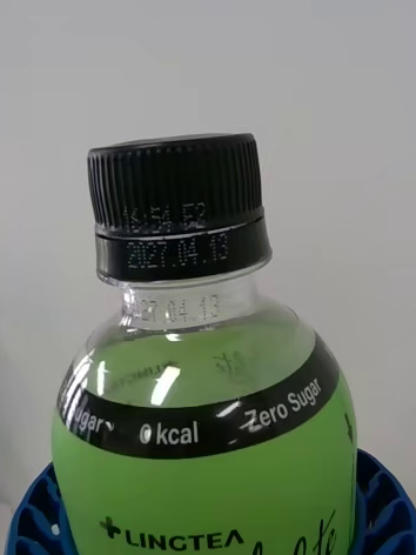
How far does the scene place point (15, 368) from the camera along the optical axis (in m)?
0.719

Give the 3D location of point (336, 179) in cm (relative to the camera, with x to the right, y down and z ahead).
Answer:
(8.8, -6.7, 31.6)

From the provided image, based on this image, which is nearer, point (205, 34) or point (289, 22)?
point (289, 22)

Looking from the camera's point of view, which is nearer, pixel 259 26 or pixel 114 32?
pixel 259 26

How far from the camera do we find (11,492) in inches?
32.94

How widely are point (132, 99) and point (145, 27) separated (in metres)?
0.062

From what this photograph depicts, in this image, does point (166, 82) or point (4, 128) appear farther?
point (4, 128)

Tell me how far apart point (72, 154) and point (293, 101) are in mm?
288

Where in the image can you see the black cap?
[176, 206]

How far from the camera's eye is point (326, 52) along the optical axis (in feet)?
1.027

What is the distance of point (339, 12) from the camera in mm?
304

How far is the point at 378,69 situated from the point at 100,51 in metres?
0.289

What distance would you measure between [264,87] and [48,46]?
0.291 m

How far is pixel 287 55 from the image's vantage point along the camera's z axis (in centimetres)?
33.1

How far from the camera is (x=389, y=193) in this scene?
296 millimetres

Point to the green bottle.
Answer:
(206, 482)

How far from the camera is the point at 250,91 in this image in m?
0.354

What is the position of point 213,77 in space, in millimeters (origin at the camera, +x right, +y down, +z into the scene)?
(4, -161, 375)

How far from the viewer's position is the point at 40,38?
0.513 m
